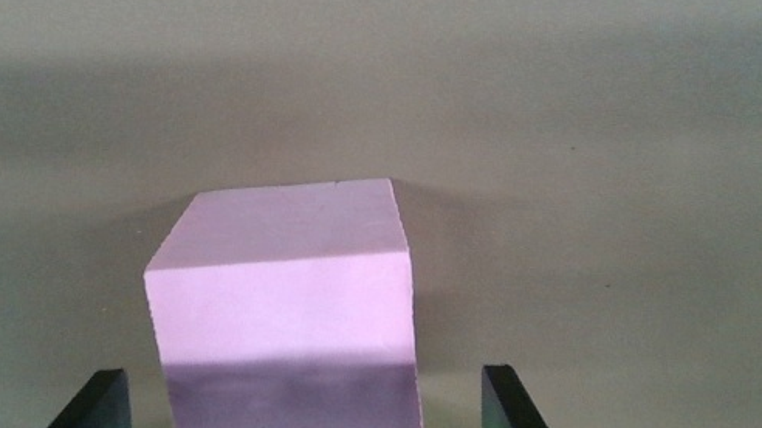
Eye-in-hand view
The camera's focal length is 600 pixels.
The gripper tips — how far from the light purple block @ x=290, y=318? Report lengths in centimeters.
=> 4.1 centimeters
